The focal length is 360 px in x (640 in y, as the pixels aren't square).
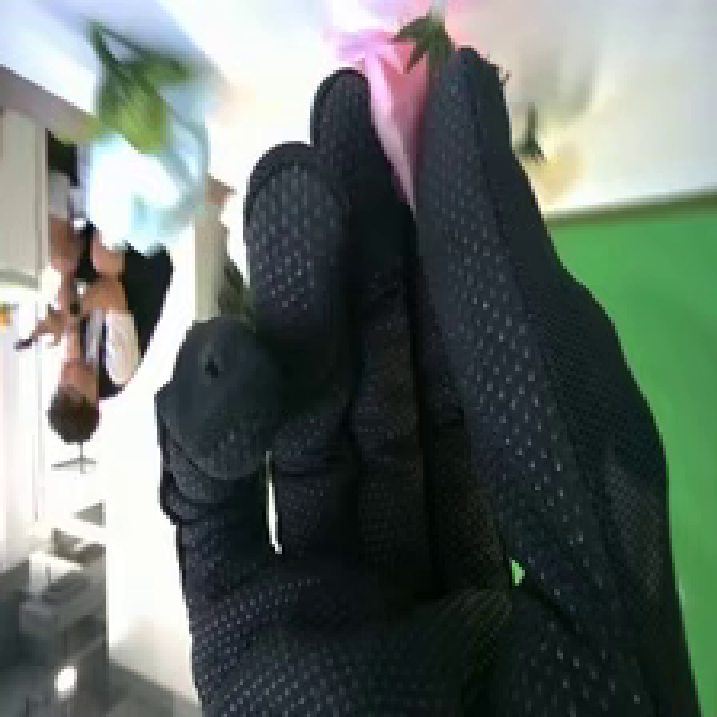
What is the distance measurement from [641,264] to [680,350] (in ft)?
0.544

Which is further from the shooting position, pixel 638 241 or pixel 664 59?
pixel 638 241

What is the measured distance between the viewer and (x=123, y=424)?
10.398 feet

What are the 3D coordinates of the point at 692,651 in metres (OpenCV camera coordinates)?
(0.913, 0.458, 0.992)

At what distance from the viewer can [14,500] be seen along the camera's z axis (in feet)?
14.462

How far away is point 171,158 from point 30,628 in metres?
5.439

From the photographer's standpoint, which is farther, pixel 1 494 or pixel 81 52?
pixel 1 494

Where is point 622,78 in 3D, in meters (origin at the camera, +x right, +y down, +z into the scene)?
(0.100, -0.060, 0.138)

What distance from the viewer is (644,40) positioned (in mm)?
121

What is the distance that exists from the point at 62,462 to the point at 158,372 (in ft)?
10.501

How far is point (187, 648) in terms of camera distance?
2.981 metres

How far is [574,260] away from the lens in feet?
3.441

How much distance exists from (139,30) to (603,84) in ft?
0.553

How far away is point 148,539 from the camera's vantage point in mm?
3092

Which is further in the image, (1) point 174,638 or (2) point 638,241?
(1) point 174,638

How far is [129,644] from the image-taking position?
3.228 meters

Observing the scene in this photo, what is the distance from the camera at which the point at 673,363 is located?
99.2 centimetres

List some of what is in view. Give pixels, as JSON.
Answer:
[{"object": "pink flower", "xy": [392, 100]}]
